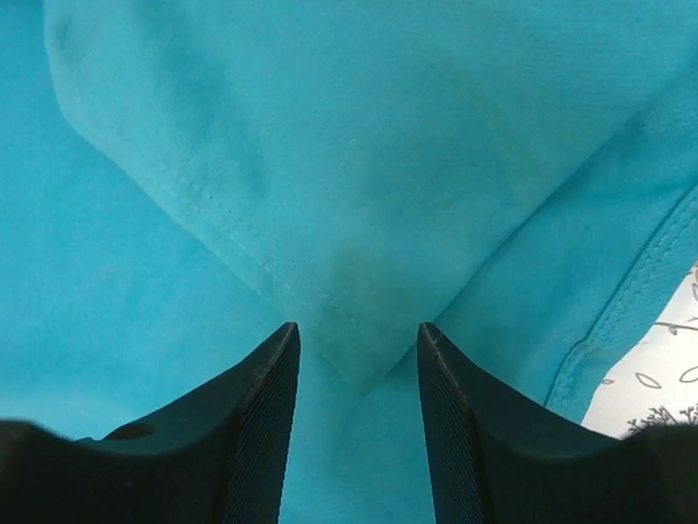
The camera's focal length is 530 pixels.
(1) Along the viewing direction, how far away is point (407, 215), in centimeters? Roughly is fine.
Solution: I'd estimate 16cm.
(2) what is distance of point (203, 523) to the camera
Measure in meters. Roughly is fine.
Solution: It's 0.06m away.
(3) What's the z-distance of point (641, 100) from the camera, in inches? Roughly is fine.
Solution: Close to 5in.
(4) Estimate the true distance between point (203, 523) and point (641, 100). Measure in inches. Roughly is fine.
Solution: Around 5in, point to point.
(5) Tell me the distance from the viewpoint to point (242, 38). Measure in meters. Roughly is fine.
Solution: 0.16m or so.
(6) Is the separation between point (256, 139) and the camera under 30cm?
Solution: Yes
